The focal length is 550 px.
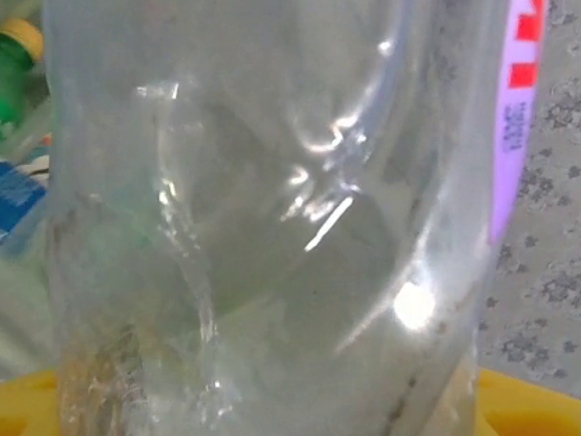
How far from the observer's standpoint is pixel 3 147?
28.3 centimetres

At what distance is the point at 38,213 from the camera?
0.773 ft

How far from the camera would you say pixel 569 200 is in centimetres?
58.3

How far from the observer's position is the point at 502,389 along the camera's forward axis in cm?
7.9

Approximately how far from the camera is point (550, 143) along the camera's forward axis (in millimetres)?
585

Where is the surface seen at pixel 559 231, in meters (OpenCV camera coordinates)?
(0.279, 0.013, 0.594)

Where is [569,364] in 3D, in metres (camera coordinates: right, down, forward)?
(0.292, 0.152, 0.610)

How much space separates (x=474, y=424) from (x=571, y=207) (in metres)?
0.580

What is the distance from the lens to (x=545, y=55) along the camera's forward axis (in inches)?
22.54

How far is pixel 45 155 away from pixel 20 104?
4.3 centimetres

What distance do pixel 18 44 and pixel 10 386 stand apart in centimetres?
30.7

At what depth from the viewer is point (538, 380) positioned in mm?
632

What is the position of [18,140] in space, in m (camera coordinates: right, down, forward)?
(-0.147, -0.042, 0.283)

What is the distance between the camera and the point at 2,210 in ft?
0.729

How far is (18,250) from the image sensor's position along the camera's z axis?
225 mm
